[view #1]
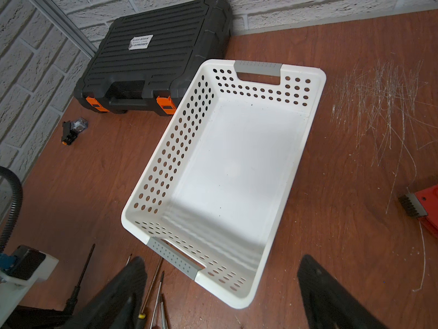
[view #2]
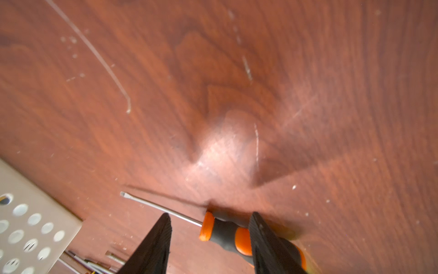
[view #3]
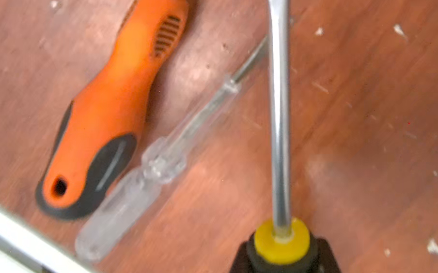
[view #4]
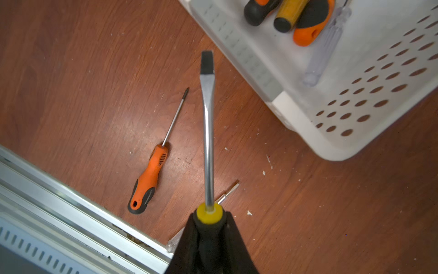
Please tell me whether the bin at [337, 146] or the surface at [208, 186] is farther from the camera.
The bin at [337, 146]
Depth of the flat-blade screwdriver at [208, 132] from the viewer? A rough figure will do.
64 millimeters
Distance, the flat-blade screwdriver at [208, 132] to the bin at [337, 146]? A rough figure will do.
99 millimeters
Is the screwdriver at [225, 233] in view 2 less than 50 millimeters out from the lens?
No
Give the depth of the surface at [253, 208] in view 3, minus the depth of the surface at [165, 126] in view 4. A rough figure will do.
-49 millimeters
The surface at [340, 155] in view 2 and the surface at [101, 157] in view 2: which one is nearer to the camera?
The surface at [340, 155] in view 2
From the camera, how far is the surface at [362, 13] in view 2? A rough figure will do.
51 millimeters
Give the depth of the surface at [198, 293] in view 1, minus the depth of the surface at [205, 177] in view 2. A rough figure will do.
175 millimeters
